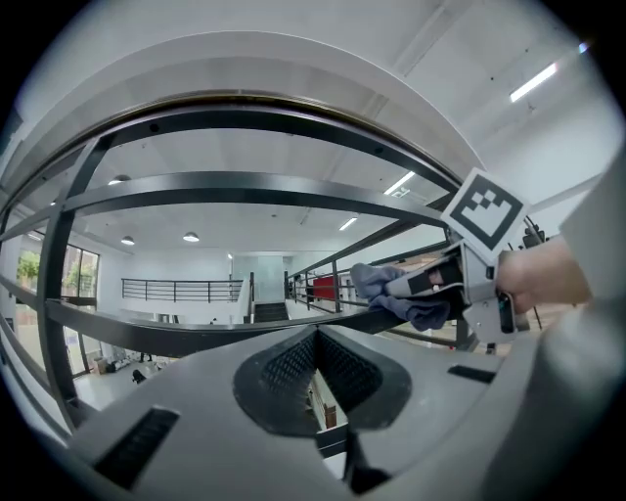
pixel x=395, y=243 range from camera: 571.9cm
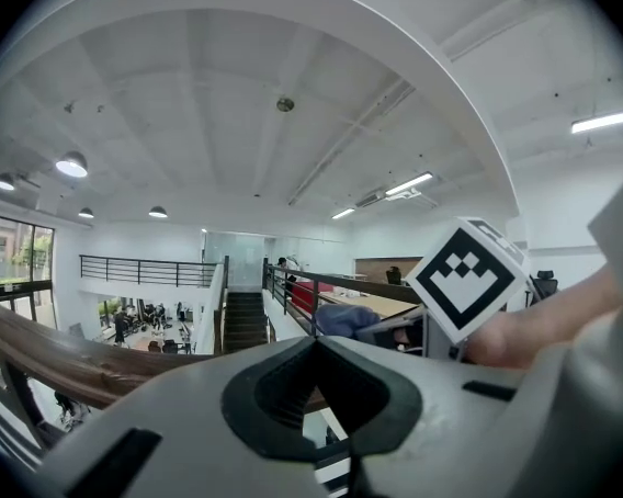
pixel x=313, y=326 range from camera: 189.9cm
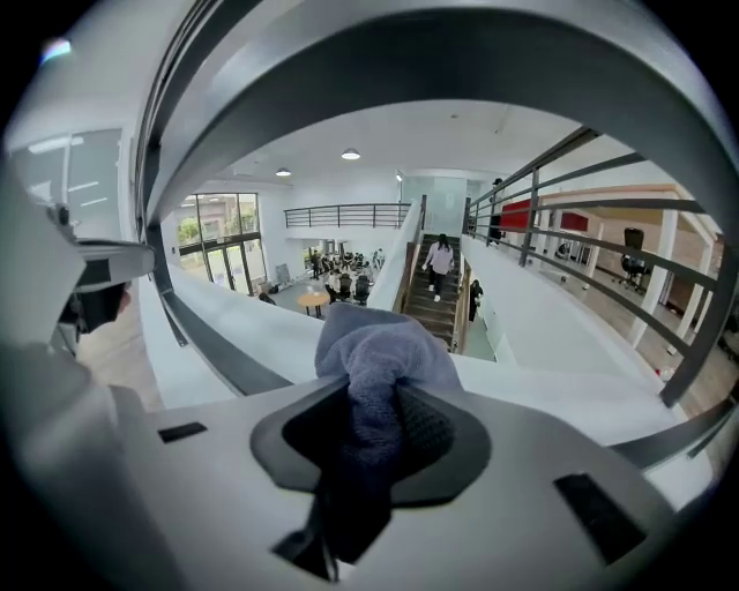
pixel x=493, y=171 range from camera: 418.5cm
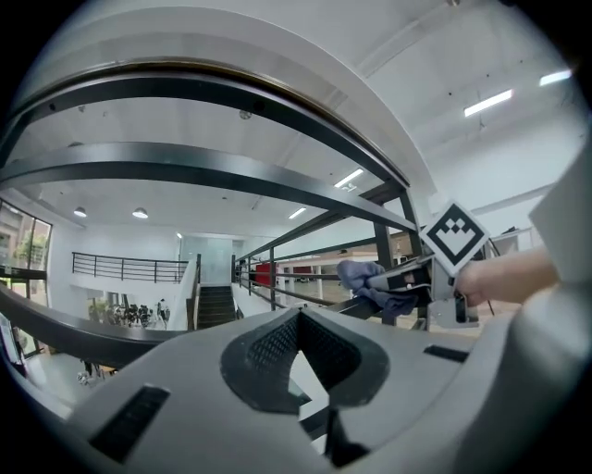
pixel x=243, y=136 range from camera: 296.1cm
